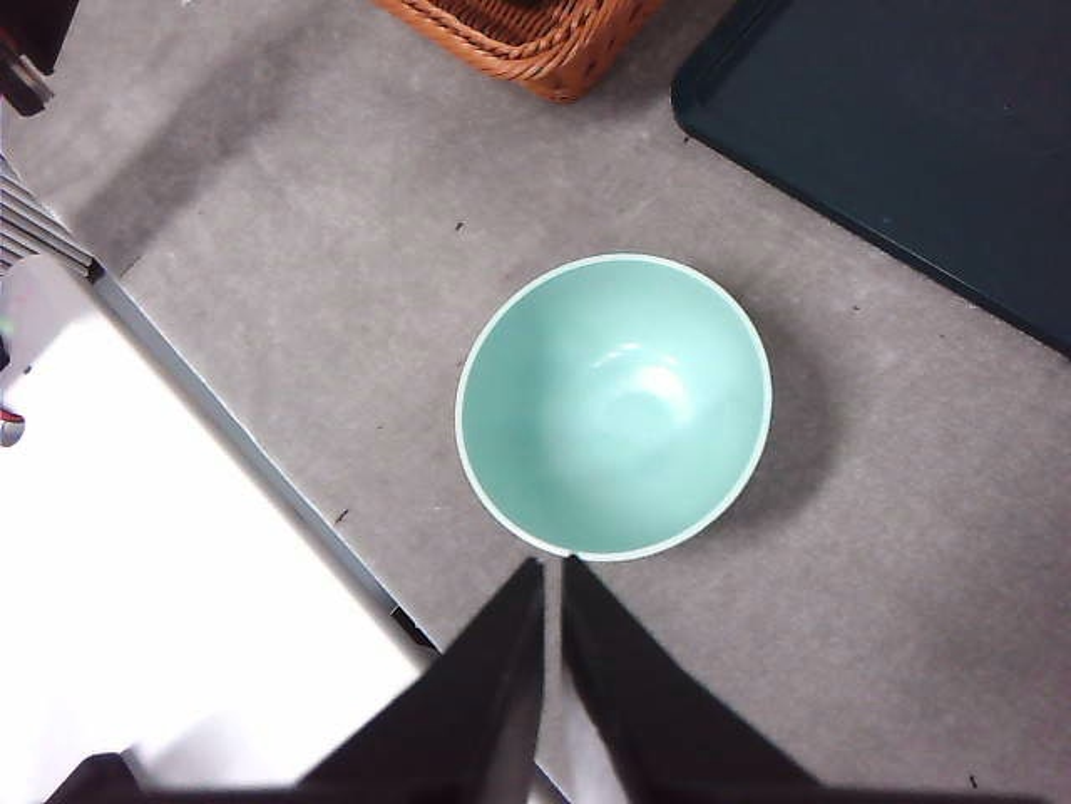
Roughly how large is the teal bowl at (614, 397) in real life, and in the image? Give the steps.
Physical size ~ 12.0 cm
Opposite edges: (456, 407), (770, 407)
Size in the image = 770 - 456 = 314 px
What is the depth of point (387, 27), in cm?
45.4
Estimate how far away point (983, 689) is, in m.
0.27
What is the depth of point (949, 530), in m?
0.28
